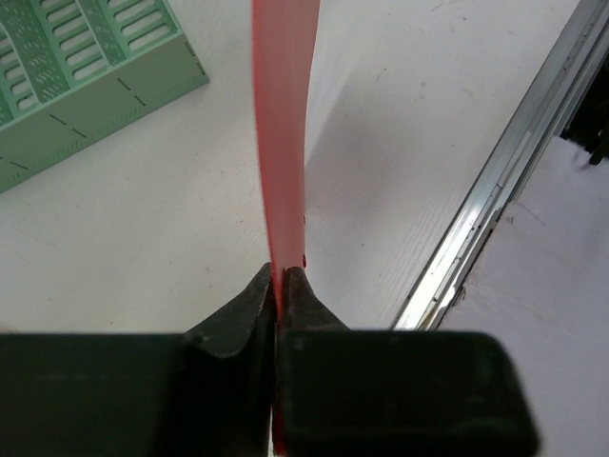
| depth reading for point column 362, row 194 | 424 mm |
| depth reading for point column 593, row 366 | 380 mm |
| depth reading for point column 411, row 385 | 32 mm |
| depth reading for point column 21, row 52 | 394 mm |
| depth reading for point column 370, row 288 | 408 mm |
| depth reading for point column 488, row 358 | 34 mm |
